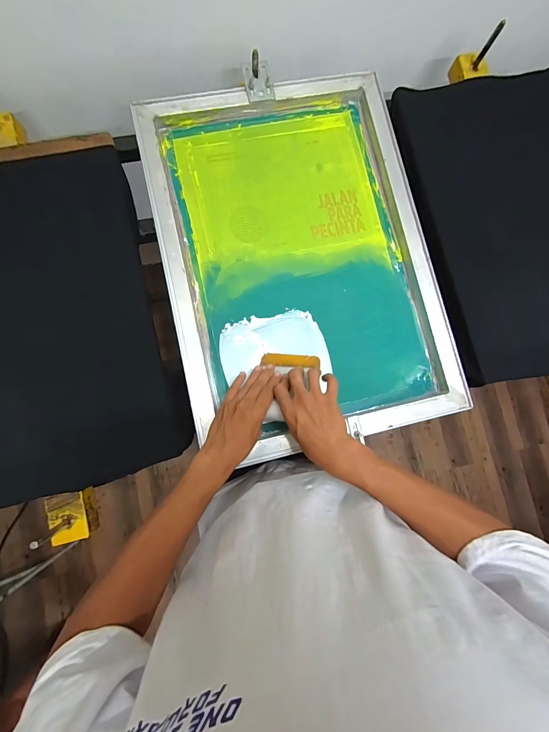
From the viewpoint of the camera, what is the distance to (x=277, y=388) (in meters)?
0.43

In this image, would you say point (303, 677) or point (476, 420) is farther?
point (476, 420)

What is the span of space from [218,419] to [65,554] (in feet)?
4.25

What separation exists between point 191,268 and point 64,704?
20.72 inches

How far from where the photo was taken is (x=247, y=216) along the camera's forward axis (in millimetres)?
554

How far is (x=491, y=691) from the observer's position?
15.7 centimetres

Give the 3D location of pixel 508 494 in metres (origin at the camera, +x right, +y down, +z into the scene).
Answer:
(1.095, 0.600, 1.392)

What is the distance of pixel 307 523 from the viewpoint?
12.09 inches

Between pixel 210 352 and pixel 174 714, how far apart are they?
0.42 meters

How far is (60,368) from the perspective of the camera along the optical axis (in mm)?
532

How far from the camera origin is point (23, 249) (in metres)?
0.47

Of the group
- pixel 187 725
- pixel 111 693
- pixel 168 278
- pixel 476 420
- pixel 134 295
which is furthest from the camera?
pixel 476 420

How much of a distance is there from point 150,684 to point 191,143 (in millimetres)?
734

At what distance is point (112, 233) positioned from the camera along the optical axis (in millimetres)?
595

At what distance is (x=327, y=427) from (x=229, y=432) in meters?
0.13

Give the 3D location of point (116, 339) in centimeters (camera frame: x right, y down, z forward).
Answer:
(-32.8, -5.6, 61.9)

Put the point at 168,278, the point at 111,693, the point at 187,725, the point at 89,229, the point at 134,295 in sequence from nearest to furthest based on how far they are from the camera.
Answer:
the point at 187,725
the point at 111,693
the point at 168,278
the point at 89,229
the point at 134,295

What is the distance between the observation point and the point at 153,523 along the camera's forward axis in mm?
340

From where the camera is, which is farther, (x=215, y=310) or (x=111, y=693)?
(x=215, y=310)

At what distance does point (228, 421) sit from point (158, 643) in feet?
0.75

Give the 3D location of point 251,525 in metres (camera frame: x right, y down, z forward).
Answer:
(-0.026, 0.179, 0.333)

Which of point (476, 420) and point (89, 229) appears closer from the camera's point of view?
point (89, 229)

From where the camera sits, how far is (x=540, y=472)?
1412 mm
